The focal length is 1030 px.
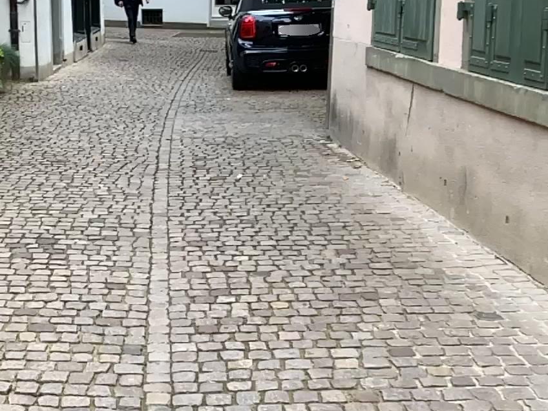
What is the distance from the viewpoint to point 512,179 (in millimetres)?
5191

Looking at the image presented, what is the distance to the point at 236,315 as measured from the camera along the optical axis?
443cm

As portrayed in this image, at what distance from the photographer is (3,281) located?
477 centimetres

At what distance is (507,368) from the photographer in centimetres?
383

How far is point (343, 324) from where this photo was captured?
431cm
